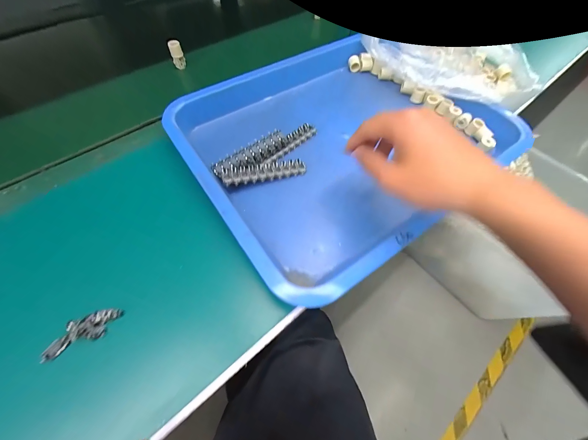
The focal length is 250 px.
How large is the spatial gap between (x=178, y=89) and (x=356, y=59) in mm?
339

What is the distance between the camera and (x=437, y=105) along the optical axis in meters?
0.407

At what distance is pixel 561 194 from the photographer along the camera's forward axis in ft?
2.899

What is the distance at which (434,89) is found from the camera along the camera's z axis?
412 millimetres

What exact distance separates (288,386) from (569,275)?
11.02 inches

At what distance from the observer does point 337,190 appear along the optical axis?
326 mm

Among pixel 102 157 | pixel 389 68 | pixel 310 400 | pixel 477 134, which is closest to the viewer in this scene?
pixel 310 400

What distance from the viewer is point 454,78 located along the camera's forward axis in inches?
15.27

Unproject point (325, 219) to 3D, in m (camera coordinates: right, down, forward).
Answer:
(0.040, 0.000, 0.318)

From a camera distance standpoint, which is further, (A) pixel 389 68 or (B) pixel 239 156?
(A) pixel 389 68

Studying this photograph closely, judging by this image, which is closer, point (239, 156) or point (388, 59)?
point (239, 156)

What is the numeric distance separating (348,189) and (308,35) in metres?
0.478

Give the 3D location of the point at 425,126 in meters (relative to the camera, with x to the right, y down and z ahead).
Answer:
(0.108, -0.077, 0.204)

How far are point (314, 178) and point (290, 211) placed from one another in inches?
2.25

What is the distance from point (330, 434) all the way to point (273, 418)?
0.230 ft

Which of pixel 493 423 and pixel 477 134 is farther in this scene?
pixel 493 423

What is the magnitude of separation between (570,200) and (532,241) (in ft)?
3.456

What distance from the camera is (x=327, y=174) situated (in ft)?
1.092

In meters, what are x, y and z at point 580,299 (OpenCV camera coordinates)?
(0.194, 0.054, 0.169)

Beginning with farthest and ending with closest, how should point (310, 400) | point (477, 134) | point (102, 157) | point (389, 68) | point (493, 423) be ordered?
point (493, 423)
point (389, 68)
point (477, 134)
point (102, 157)
point (310, 400)

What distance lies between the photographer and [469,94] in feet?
1.229

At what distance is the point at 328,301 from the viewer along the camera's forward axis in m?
0.231

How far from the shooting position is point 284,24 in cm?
53.9
